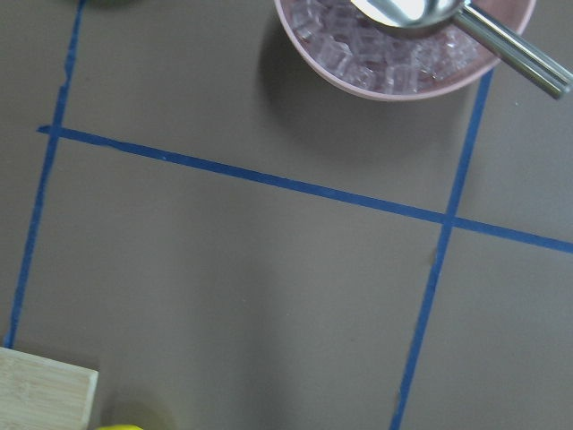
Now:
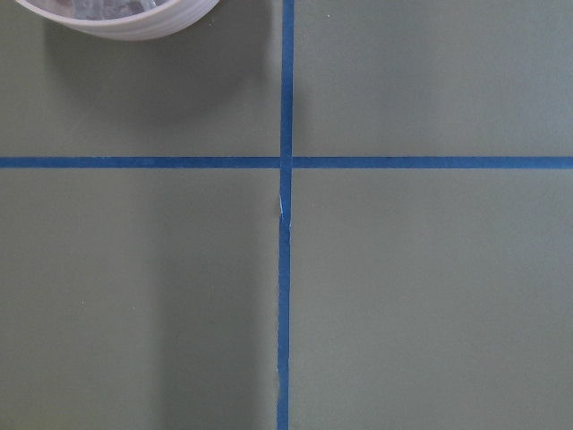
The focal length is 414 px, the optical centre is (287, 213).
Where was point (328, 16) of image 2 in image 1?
[515, 103]
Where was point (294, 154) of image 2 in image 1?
[457, 215]
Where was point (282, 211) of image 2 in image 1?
[435, 261]
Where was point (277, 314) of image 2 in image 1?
[410, 345]
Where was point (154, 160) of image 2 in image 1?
[334, 193]
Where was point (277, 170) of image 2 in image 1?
[440, 225]
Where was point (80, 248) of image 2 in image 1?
[252, 253]
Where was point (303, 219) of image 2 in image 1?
[452, 272]
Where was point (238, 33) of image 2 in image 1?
[434, 99]
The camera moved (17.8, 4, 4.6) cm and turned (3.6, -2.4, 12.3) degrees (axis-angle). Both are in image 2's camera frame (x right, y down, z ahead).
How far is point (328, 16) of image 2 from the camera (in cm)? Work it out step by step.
In image 1: (515, 103)
Lens distortion: small
Without the rotation = (515, 103) rotated by (-3.6, 2.4, -12.3) degrees = (507, 80)
Shift in x = 507 - 328 = 179 px
Pixels from centre = 507 - 287 = 220 px
Depth = (focal length * move right - pixels from centre * move ahead) / shift = (414 * 17.8 - 220 * 4.6) / 179 = (7369.2 - 1012) / 179 = 6357.2 / 179 = 35.5 cm
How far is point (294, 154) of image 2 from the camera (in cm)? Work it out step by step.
In image 1: (457, 215)
Lens distortion: small
Without the rotation = (457, 215) rotated by (-3.6, 2.4, -12.3) degrees = (477, 202)
Shift in x = 477 - 294 = 183 px
Pixels from centre = 477 - 287 = 190 px
Depth = (focal length * move right - pixels from centre * move ahead) / shift = (414 * 17.8 - 190 * 4.6) / 183 = (7369.2 - 874) / 183 = 6495.2 / 183 = 35.5 cm
